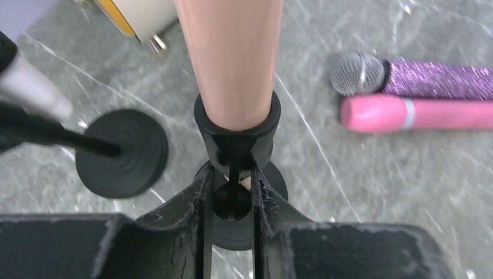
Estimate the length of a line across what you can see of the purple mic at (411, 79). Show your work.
Physical size ≈ 4.0 cm
Edge pixels: (411, 98), (412, 62)
Apparent size = √((412 - 411)² + (98 - 62)²) = 36 px
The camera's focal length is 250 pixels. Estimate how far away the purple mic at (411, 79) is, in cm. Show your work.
Distance = focal length × physical size / apparent size = 250 × 4.0 / 36 = 27.8 cm
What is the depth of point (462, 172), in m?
0.297
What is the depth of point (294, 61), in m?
0.330
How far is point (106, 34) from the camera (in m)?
0.347
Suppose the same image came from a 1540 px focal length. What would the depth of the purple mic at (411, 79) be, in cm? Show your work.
Distance = focal length × physical size / apparent size = 1540 × 4.0 / 36 = 171.1 cm
